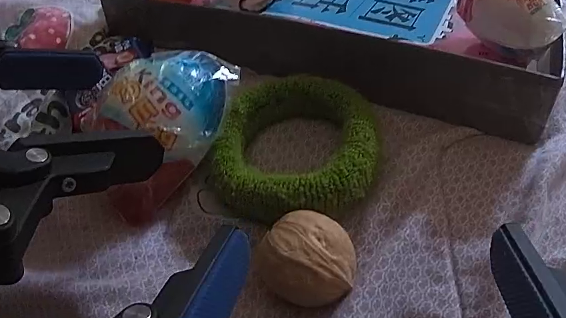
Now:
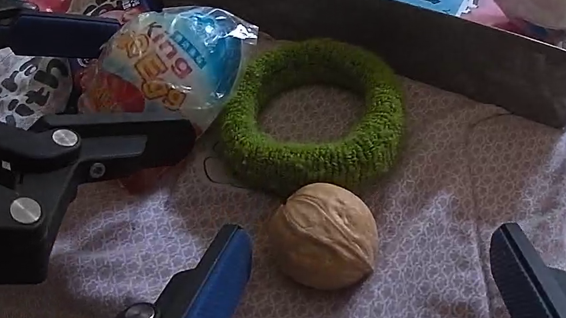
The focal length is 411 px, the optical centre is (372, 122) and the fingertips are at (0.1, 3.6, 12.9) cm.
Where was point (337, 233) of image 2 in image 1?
[316, 256]
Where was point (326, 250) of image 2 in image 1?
[307, 271]
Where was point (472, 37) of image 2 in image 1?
[442, 64]
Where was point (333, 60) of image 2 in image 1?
[311, 94]
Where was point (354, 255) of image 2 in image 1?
[333, 274]
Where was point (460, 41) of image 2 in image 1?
[431, 68]
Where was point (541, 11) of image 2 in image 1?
[509, 32]
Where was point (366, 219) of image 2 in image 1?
[343, 241]
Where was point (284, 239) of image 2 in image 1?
[270, 263]
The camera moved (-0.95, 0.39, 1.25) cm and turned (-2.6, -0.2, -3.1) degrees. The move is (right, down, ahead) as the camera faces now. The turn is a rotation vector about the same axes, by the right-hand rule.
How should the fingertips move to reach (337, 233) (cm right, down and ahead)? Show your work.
In image 1: (316, 256)
Lens distortion: too large to triangulate
Depth by eye ~ 11.5 cm
Right of the camera = (x - centre x) * depth / focal length = (337 - 372) * 11.5 / 411 = -1.0 cm
Down from the camera = (y - centre y) * depth / focal length = (233 - 122) * 11.5 / 411 = 3.1 cm
Offset = (right, down, depth) - fingertips = (-1.0, 3.1, 11.5) - (0.1, 3.6, 12.9) = (-1.1, -0.5, -1.4) cm
Is that point where the fingertips would close? yes
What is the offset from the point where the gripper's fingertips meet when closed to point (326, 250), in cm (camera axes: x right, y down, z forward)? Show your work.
In image 1: (307, 271)
Lens distortion: too large to triangulate
Depth by eye ~ 11.3 cm
Right of the camera = (x - centre x) * depth / focal length = (326 - 372) * 11.3 / 411 = -1.3 cm
Down from the camera = (y - centre y) * depth / focal length = (250 - 122) * 11.3 / 411 = 3.5 cm
Offset = (right, down, depth) - fingertips = (-1.3, 3.5, 11.3) - (0.1, 3.6, 12.9) = (-1.4, -0.1, -1.6) cm
Is that point where the fingertips would close? yes
